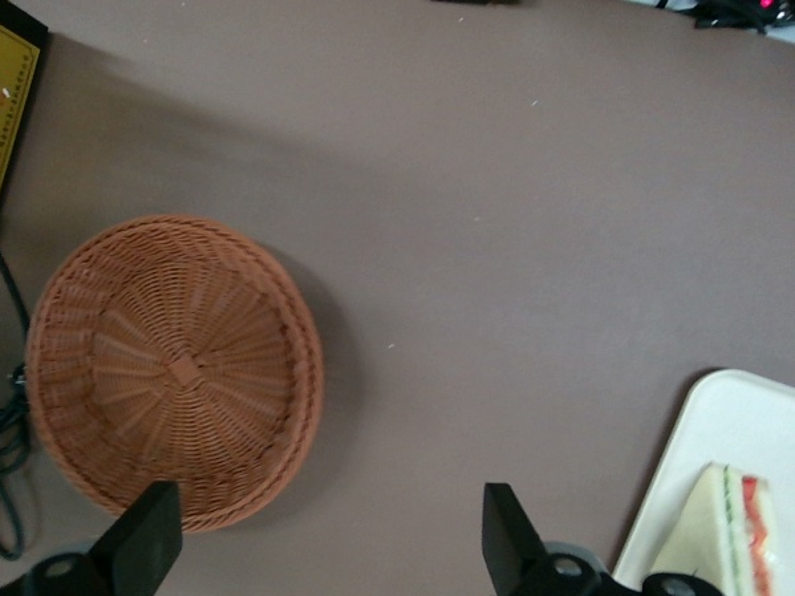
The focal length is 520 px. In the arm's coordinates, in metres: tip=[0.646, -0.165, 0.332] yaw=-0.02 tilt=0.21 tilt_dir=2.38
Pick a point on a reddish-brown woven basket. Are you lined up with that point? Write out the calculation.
Reddish-brown woven basket: at (177, 361)
Spot straight below the gripper: (413, 370)
Offset right in the image: about -0.230 m
Offset up in the image: about 0.010 m
Image right, in the arm's axes = (cos(yaw), sin(yaw)) = (cos(-0.02), sin(-0.02)) = (1.000, -0.020)
Image up, in the arm's axes = (-sin(yaw), cos(yaw)) = (0.020, 1.000)
Move = offset right * image right + offset up * image up = -0.230 * (1.000, -0.020) + 0.010 * (0.020, 1.000) = (-0.230, 0.015) m
Goal = tip + move = (0.646, -0.165) + (-0.230, 0.015) = (0.416, -0.150) m
Length of the move = sqrt((-0.230)^2 + 0.015^2) = 0.230 m
Lined up (within 0.02 m)? 0.230 >= 0.02, so no
